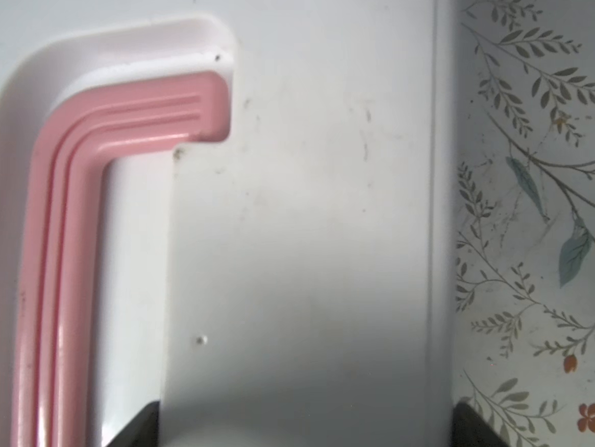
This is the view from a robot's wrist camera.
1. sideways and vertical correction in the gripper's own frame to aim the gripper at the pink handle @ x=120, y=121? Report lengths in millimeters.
left: 49 millimeters and up: 70 millimeters
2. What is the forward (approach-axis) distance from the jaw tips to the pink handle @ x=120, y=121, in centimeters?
3.3 centimeters
